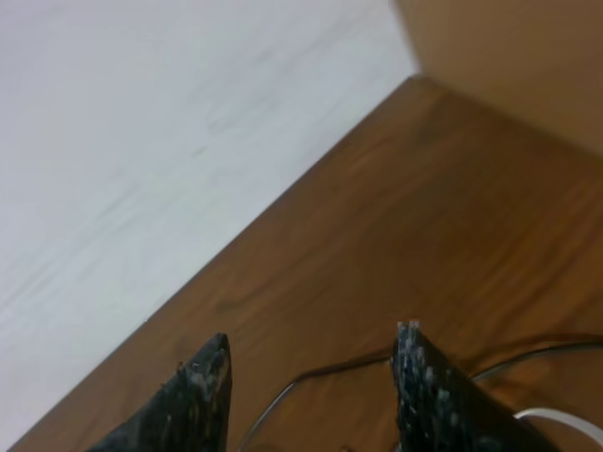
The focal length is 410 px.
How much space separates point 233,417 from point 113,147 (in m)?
0.30

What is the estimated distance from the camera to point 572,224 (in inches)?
14.02

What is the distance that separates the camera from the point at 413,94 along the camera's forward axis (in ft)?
1.73

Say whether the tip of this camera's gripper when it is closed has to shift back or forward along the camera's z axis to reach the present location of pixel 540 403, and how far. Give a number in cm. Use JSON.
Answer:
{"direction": "forward", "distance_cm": 20.8}

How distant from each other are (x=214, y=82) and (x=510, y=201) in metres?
0.32

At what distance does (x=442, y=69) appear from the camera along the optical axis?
0.49m

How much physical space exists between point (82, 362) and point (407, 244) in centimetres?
44.0

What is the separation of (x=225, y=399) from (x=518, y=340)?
12.27 inches

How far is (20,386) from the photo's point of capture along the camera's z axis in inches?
19.80

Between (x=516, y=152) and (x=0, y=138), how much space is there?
489 mm

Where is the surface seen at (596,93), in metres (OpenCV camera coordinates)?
(0.244, -0.110, 0.332)

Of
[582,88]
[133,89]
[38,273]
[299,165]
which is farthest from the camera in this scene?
[299,165]

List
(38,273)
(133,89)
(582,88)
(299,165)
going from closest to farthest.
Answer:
(582,88), (133,89), (38,273), (299,165)

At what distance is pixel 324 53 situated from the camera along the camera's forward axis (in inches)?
18.30

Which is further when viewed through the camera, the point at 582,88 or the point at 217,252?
the point at 217,252

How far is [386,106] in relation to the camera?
0.54 metres

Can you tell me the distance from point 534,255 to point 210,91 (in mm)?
350

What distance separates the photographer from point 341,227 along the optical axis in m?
0.47

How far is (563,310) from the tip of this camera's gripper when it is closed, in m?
0.32

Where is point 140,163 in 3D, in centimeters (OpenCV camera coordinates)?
(-16.9, -6.5, 42.7)

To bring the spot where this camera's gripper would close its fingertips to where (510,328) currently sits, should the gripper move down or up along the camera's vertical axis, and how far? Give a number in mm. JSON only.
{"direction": "down", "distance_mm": 51}

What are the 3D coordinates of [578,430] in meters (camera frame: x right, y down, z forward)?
(0.196, 0.145, 0.285)

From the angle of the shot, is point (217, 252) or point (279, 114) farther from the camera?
point (217, 252)

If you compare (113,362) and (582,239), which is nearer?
(582,239)

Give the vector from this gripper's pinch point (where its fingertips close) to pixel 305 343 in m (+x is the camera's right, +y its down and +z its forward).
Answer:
(0.004, 0.087, 0.326)

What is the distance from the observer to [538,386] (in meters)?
0.31

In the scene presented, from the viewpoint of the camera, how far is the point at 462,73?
0.46m
